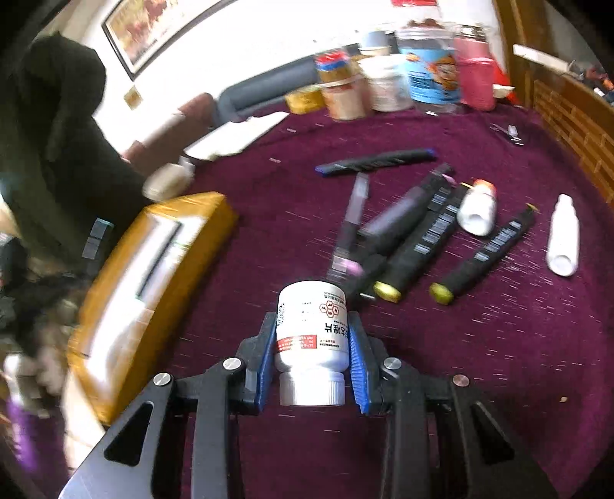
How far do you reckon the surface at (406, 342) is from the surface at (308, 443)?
95 millimeters

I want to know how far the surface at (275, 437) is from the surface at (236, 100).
1809 millimeters

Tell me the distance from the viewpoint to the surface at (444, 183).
197 millimeters

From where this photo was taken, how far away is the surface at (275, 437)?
130 millimeters

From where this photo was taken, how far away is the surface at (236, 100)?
1340 millimeters

